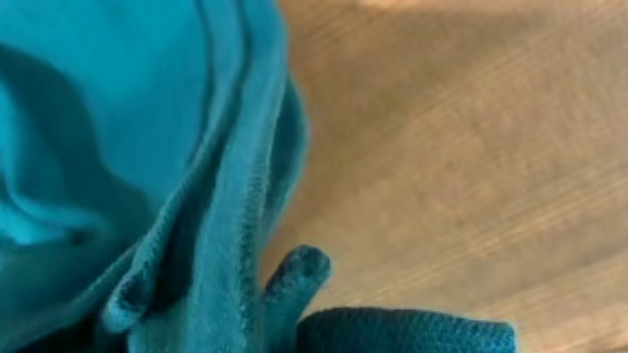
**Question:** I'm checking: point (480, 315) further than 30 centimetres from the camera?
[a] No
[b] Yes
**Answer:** a

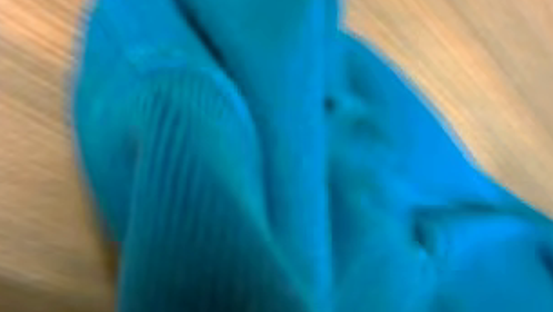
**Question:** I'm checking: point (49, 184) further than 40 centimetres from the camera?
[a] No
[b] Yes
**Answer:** a

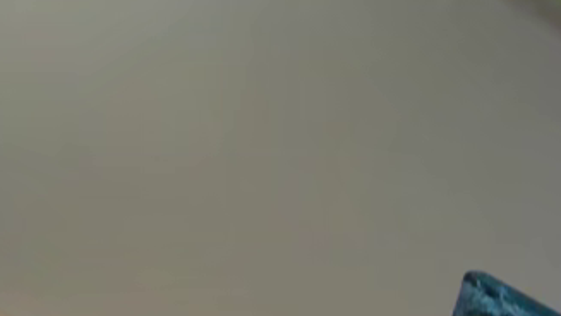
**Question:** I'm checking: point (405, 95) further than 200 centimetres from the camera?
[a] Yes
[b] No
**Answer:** b

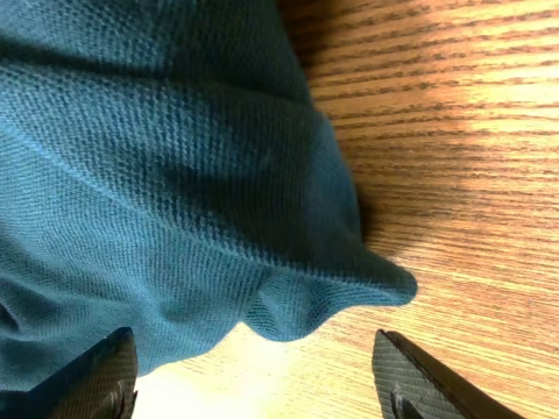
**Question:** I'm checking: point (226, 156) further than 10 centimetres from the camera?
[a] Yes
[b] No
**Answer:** b

